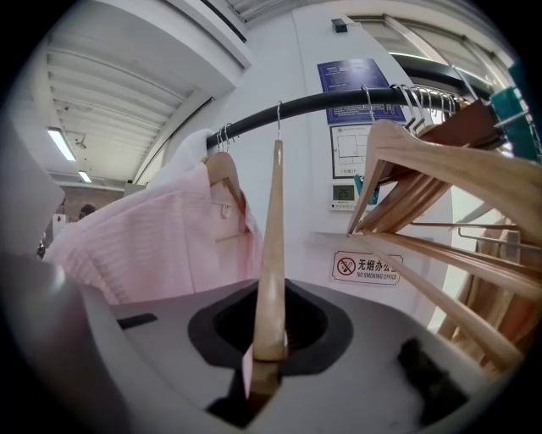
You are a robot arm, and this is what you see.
1. Check whether the distance from the camera to the surface at (333, 116) exceeds 60cm. Yes or no?
No
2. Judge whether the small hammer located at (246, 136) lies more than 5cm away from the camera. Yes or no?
Not visible
3. At which pixel can you see the coat rack rail, and how far away, in centimetres?
(340, 103), 12.5cm
4. Depth estimate for the surface at (236, 147), please. In centimetres, please.
65.1
